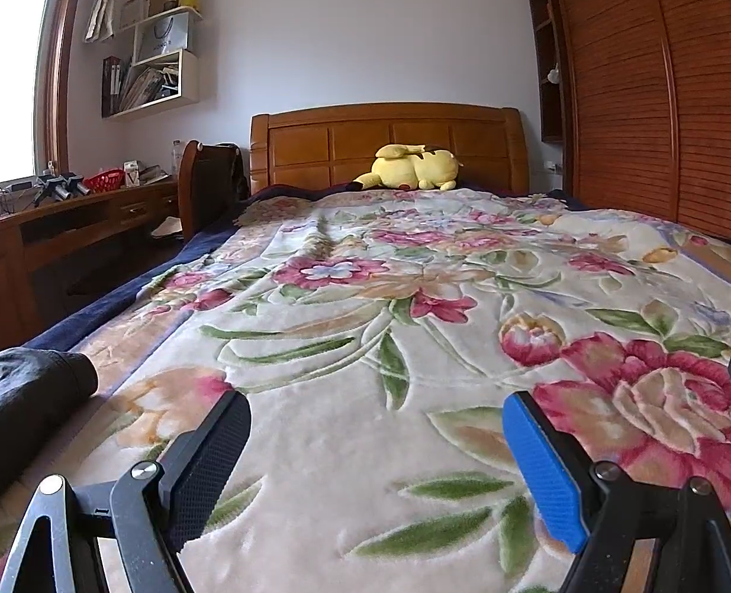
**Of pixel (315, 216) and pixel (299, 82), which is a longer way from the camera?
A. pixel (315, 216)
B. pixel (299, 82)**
B

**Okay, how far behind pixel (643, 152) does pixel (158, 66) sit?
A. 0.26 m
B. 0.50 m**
B

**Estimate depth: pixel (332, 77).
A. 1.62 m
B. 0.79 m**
A

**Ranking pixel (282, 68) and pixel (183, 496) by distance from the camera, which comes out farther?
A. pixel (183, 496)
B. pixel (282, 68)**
B

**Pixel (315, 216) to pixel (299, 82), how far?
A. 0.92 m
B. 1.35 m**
A

